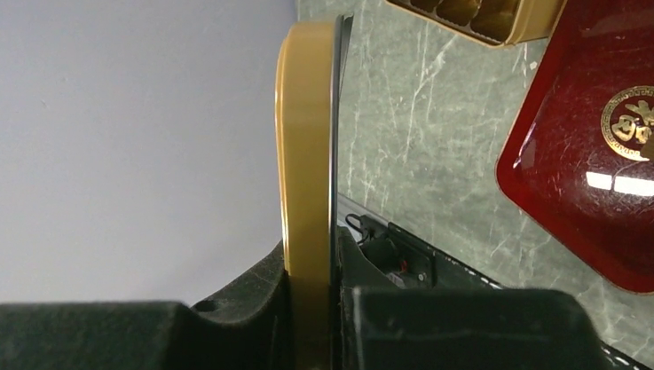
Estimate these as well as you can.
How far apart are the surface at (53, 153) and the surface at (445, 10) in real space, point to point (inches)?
~25.4in
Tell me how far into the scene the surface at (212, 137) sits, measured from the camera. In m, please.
~0.752m
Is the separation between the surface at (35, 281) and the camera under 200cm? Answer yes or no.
yes
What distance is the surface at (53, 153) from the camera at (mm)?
~646mm
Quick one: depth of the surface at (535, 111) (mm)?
~344mm
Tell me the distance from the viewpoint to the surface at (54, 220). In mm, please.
~670mm
